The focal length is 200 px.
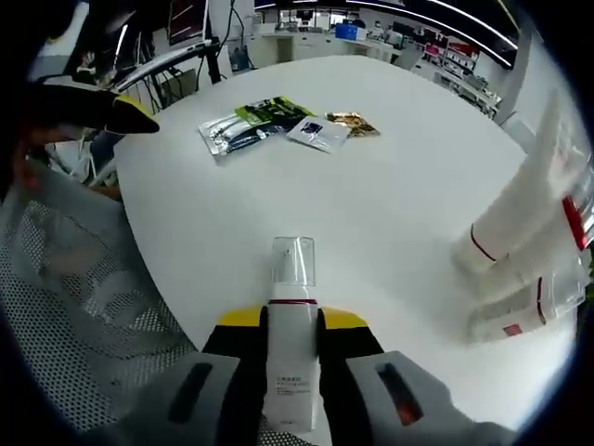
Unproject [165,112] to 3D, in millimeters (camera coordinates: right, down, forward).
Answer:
(-295, -251, 321)

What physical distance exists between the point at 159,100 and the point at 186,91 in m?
0.597

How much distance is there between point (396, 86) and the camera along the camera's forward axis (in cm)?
39.6

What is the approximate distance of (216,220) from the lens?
16.2cm

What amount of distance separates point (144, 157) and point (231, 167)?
7.00 inches

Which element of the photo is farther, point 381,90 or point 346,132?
point 381,90

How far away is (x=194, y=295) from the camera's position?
0.415ft

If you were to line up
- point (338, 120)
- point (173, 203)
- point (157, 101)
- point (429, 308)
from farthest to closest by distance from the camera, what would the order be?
1. point (157, 101)
2. point (338, 120)
3. point (173, 203)
4. point (429, 308)

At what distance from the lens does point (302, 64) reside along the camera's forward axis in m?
0.479

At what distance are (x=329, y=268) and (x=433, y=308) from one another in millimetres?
94

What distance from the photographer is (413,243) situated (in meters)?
0.146

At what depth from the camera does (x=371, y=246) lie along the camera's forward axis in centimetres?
14.6

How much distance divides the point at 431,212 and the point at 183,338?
24.6 centimetres

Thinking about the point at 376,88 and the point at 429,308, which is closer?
the point at 429,308

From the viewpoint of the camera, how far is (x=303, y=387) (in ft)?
0.244

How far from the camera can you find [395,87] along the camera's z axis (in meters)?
0.388

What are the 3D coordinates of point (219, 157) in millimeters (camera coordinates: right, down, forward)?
(-89, -77, 210)

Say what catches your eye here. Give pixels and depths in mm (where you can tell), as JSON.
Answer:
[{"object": "tall white bottles", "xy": [520, 232]}, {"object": "fallen bottle", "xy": [290, 358], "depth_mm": 84}]
